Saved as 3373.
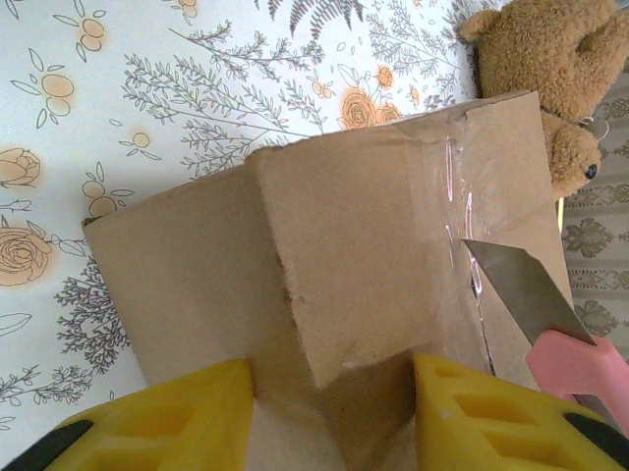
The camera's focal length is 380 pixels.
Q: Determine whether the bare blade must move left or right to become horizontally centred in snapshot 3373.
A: left
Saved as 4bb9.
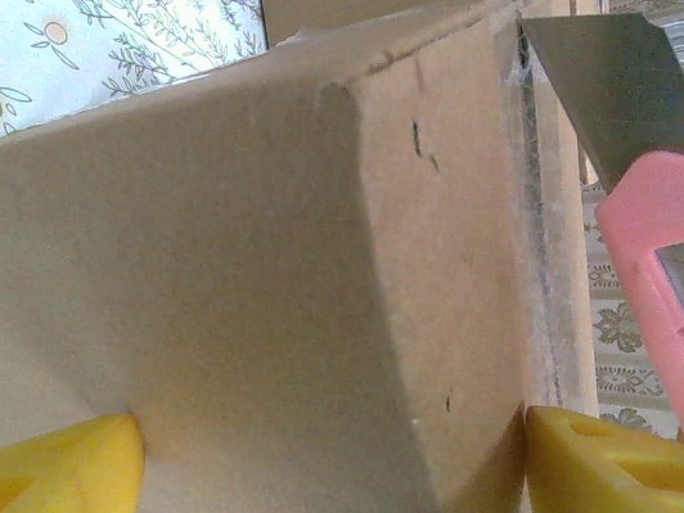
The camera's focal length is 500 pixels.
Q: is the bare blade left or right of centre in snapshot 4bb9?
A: right
